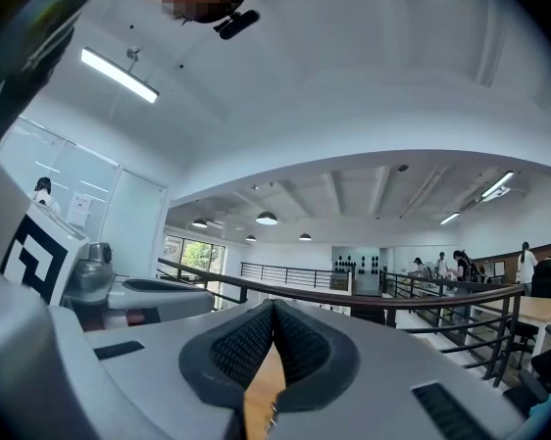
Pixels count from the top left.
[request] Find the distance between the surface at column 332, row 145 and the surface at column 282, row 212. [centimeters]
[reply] The estimated distance from the surface at column 282, row 212 to the surface at column 332, row 145 is 547.4 cm.
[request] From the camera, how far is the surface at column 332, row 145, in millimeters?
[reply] Measured from the camera, the surface at column 332, row 145 is 1306 mm away.
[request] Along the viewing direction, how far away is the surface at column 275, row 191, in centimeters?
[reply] The range from the camera to the surface at column 275, row 191 is 515.9 cm.
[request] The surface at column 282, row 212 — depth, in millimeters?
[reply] From where the picture was taken, the surface at column 282, row 212 is about 6763 mm away.
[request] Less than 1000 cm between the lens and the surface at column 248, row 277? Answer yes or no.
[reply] Yes.
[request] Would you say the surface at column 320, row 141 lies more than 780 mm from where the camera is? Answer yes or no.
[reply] Yes.
